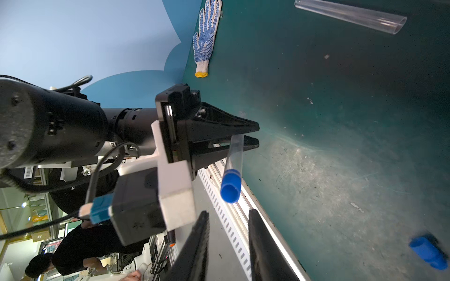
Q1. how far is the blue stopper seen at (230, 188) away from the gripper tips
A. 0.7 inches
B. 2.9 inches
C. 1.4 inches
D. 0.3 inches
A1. A.

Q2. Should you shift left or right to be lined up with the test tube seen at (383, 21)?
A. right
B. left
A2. A.

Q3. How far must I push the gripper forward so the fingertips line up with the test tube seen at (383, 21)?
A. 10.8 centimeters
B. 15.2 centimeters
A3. B.

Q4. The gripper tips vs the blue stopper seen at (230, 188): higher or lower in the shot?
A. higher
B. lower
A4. B.

